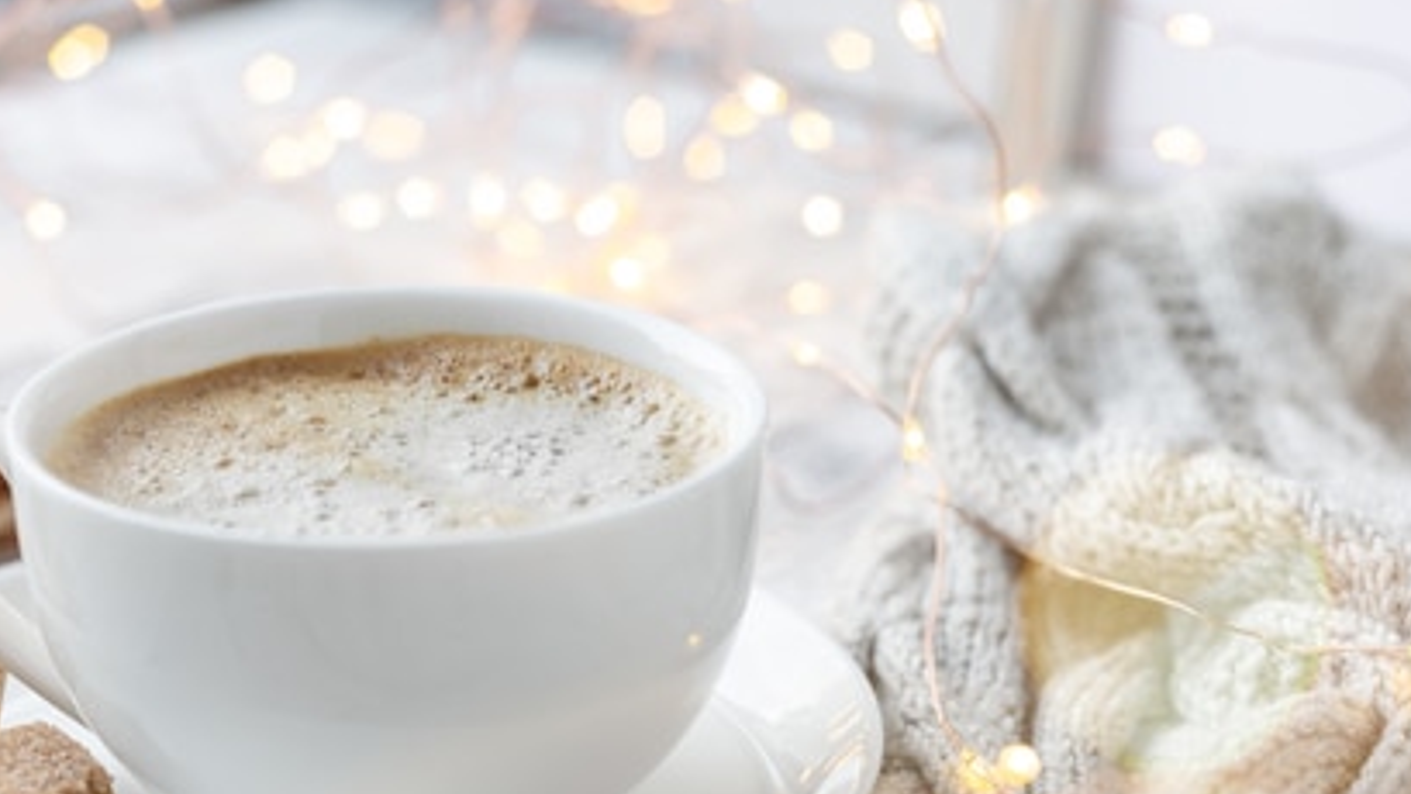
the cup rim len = 10 cm
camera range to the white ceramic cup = 40 cm
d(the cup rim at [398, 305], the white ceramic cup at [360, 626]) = 8 cm
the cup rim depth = 47 cm
